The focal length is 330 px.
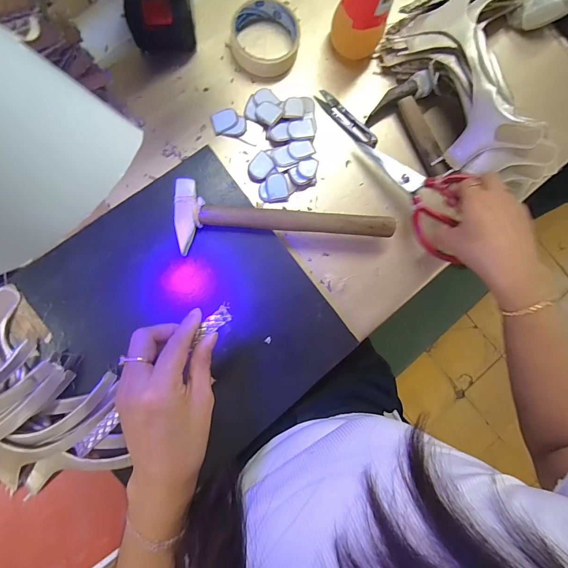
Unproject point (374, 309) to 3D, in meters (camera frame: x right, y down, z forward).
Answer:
(0.114, 0.033, 0.427)

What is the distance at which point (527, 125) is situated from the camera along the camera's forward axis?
1.213 ft

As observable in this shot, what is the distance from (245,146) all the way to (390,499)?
39.4 cm

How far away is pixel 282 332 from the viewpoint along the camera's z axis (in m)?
0.389

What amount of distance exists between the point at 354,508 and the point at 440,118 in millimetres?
467

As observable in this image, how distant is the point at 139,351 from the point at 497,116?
44.2cm

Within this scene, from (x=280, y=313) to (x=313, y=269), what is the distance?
0.243 feet

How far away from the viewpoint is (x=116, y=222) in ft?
1.240

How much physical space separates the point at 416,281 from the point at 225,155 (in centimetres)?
29.1

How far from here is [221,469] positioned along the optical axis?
0.350 m

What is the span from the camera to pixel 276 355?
15.17 inches

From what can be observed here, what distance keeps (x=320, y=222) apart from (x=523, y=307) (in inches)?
8.43

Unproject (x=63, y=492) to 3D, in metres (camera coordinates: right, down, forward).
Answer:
(-0.251, 0.237, 0.369)

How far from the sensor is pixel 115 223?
1.240 feet

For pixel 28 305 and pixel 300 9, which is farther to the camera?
pixel 300 9

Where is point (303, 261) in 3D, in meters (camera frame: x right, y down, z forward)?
(0.023, -0.028, 0.420)

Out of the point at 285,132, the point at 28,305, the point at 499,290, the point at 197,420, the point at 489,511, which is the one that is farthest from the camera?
the point at 285,132

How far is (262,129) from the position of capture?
16.78 inches

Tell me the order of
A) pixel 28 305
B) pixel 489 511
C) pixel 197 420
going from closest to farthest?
pixel 489 511
pixel 197 420
pixel 28 305

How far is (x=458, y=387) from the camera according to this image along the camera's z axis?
118.0 centimetres

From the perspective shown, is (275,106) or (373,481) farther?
(275,106)

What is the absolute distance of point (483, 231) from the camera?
1.089 feet

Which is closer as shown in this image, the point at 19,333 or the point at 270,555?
the point at 270,555
